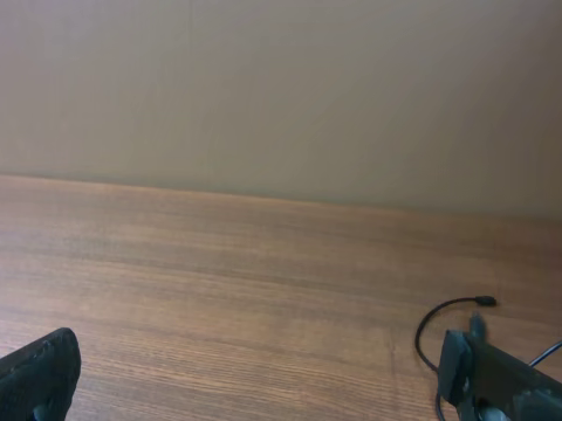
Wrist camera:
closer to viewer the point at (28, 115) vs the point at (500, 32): The point at (500, 32)
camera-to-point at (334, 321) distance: 37.6 cm
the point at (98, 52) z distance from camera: 57.9 cm
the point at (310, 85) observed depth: 57.0 cm
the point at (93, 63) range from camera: 58.8 cm
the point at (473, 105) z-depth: 55.9 cm
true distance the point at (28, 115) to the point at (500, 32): 74.5 cm
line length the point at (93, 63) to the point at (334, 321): 53.4 cm
